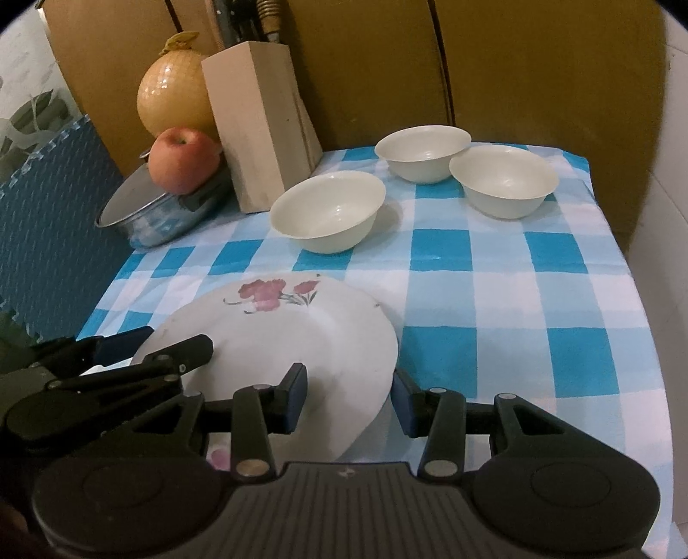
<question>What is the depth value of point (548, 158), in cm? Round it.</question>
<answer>34</answer>
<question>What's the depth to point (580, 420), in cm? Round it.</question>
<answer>15</answer>
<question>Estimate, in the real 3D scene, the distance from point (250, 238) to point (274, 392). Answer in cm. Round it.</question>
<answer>29</answer>
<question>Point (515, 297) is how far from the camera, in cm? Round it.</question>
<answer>22</answer>
